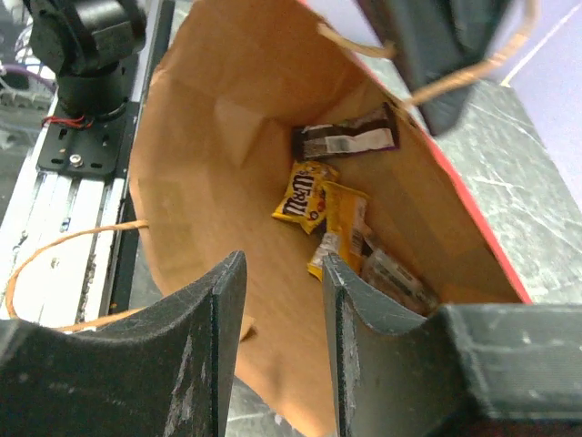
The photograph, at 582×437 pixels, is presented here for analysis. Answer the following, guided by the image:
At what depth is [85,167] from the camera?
361 mm

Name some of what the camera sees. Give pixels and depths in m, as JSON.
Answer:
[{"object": "silvery wrapper", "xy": [396, 278], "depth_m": 0.396}, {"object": "dark wrapper", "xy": [350, 140], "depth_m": 0.442}]

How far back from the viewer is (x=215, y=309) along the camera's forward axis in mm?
97

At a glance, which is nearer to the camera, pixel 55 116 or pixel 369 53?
pixel 369 53

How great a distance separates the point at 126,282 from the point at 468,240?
353 mm

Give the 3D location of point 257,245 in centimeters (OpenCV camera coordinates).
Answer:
(-3.7, 2.7, 33.3)

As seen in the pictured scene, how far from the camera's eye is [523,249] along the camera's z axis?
52.3cm

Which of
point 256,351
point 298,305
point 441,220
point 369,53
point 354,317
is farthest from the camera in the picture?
point 441,220

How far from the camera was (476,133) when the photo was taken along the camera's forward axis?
2.089 feet

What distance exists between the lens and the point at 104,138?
387mm

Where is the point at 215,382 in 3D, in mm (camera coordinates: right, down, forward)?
(-22, 45, 96)

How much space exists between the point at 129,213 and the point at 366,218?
266 mm

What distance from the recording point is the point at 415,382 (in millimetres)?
45

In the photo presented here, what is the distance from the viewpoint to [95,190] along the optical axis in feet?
1.185

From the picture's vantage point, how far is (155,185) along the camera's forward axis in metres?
0.277

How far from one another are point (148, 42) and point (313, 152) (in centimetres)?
27.7

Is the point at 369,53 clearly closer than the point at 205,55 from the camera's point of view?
Yes

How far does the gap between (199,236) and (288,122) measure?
197 mm
